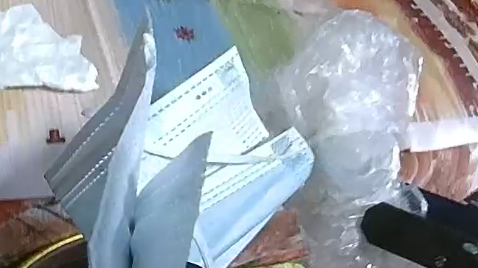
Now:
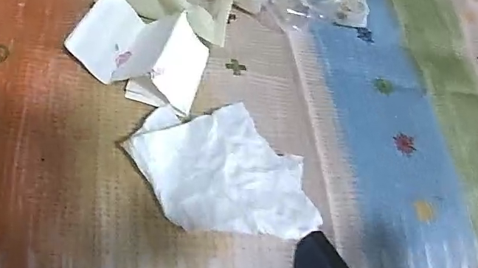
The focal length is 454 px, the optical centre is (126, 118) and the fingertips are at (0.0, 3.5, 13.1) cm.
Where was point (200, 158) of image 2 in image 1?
out of view
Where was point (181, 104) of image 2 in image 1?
out of view
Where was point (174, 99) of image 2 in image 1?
out of view
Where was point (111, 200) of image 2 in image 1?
out of view
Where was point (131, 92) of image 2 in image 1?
out of view
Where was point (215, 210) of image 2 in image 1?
[6, 70]
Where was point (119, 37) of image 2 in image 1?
out of view
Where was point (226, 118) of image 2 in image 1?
[16, 13]
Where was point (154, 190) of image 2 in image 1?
out of view
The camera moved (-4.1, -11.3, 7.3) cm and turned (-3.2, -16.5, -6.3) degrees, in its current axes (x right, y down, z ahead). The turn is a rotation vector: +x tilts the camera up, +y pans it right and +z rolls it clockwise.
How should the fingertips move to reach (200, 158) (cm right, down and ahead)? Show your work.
In image 1: out of view, so can't triangulate
Estimated depth ≈ 28.0 cm
Right of the camera = (x - centre x) · depth / focal length = (200 - 126) · 28.0 / 454 = 4.6 cm
Down from the camera = (y - centre y) · depth / focal length = (158 - 118) · 28.0 / 454 = 2.5 cm
From the fingertips = (right, down, depth) - fingertips = (4.6, 2.5, 28.0) - (0.0, 3.5, 13.1) = (4.6, -1.0, 14.9) cm
Is that point where the fingertips would close? no
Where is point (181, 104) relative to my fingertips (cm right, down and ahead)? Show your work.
In image 1: out of view, so can't triangulate
Estimated depth ≈ 31.1 cm
Right of the camera = (x - centre x) · depth / focal length = (181 - 126) · 31.1 / 454 = 3.8 cm
Down from the camera = (y - centre y) · depth / focal length = (104 - 118) · 31.1 / 454 = -1.0 cm
From the fingertips = (right, down, depth) - fingertips = (3.8, -1.0, 31.1) - (0.0, 3.5, 13.1) = (3.8, -4.5, 18.0) cm
Is that point where the fingertips would close? no
